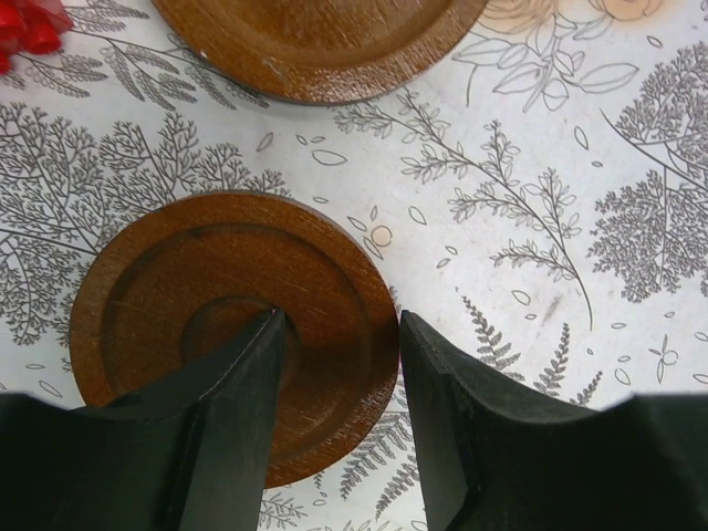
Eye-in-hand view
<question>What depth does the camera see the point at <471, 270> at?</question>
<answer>Approx. 15.7 centimetres</answer>
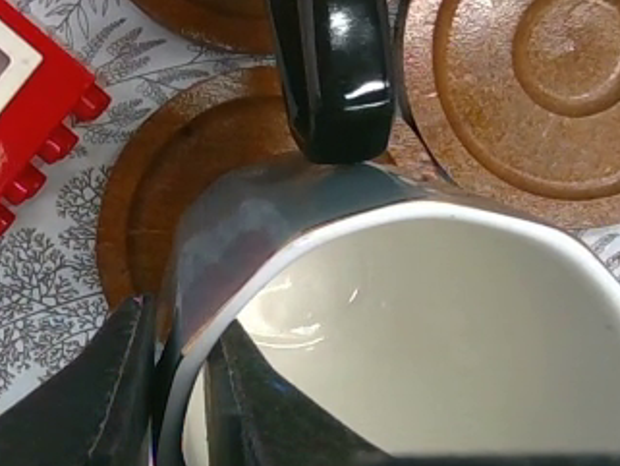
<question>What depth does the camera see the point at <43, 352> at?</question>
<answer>Approx. 24.2 centimetres</answer>
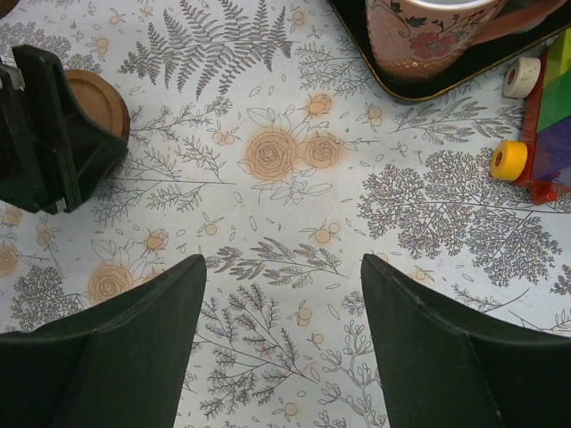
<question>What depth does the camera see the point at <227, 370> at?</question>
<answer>Approx. 26.5 centimetres</answer>
